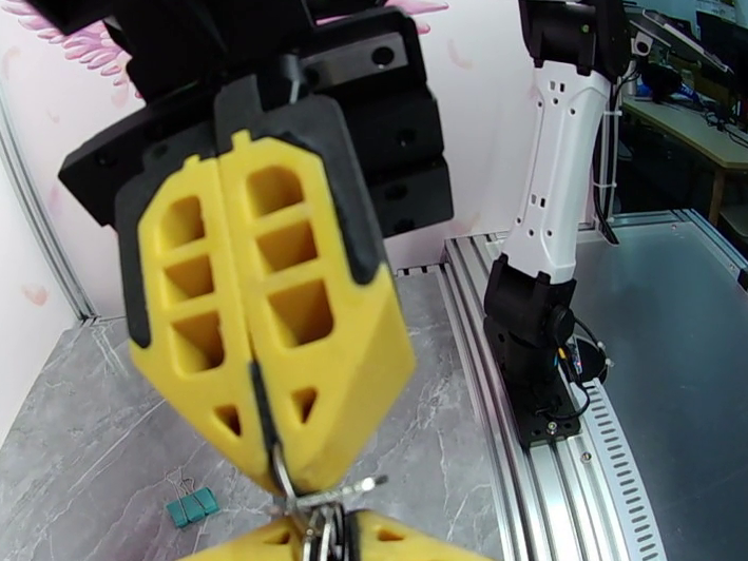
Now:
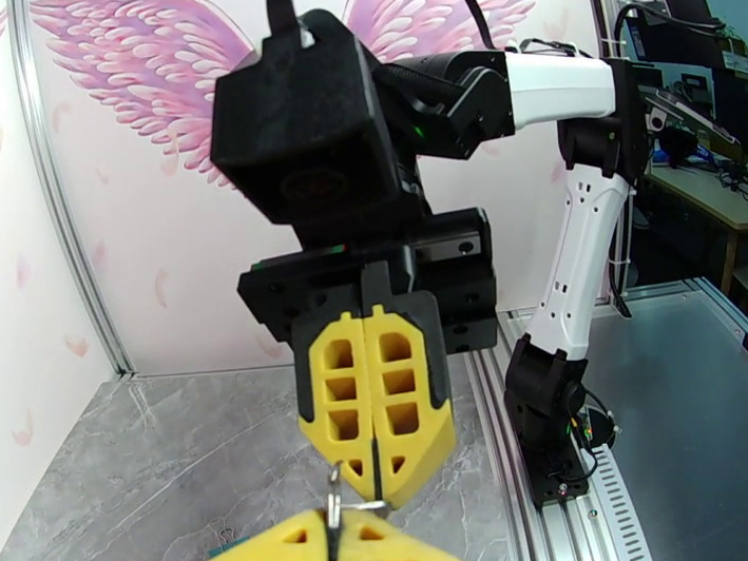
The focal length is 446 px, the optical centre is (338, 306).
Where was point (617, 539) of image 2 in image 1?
[614, 487]
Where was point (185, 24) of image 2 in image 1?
out of view
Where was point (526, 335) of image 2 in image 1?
[503, 256]
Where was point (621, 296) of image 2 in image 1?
[607, 222]
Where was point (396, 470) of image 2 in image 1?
[305, 417]
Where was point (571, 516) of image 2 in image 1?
[562, 458]
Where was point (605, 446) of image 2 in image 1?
[596, 381]
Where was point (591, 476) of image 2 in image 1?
[583, 414]
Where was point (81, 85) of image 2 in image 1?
[29, 28]
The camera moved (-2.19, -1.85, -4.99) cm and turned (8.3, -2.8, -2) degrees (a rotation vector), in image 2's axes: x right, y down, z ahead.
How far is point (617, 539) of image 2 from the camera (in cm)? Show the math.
In image 1: (614, 487)
Lens distortion: too large to triangulate
Depth by eye: about 33.9 cm
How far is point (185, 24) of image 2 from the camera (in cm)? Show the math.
In image 1: out of view, so can't triangulate
Depth by eye: about 57.8 cm
